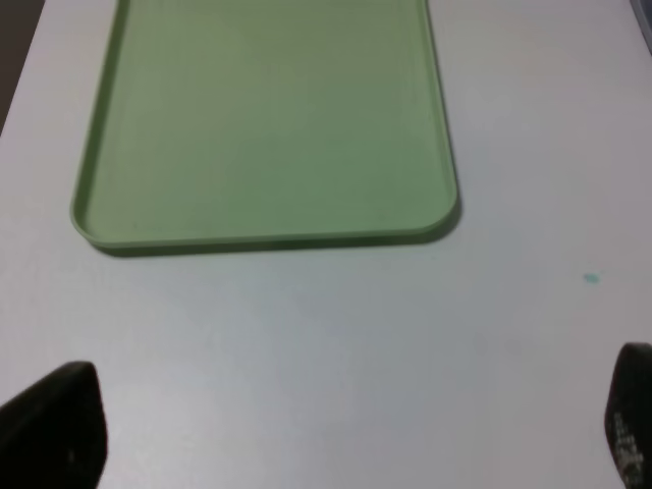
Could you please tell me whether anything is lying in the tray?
No, it looks empty
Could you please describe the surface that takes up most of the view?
A plain, pale, whitish tabletop
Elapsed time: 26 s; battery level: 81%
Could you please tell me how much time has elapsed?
The elapsed time is 26 seconds.
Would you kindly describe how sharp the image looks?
Slightly soft and grainy
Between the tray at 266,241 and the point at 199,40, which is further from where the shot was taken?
The point at 199,40
